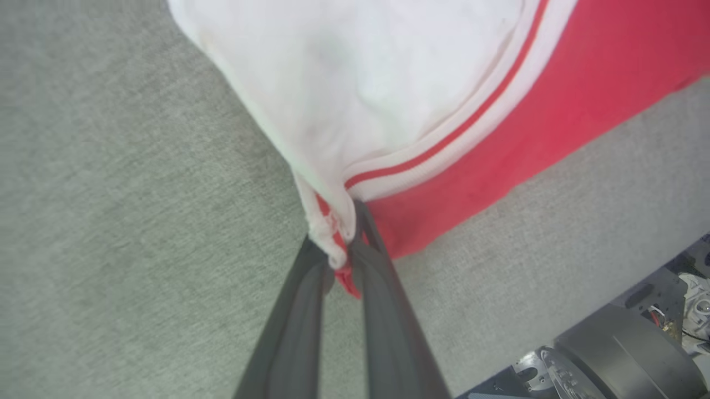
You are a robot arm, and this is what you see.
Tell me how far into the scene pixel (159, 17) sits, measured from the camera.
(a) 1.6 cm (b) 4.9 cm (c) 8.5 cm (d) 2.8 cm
(c)
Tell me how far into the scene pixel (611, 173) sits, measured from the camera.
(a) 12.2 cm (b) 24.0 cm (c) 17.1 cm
(a)
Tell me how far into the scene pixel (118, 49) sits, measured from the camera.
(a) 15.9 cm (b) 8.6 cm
(b)
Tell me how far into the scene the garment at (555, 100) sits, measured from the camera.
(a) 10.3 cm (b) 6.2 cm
(a)
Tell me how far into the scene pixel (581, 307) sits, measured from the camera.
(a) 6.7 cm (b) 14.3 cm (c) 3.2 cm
(b)
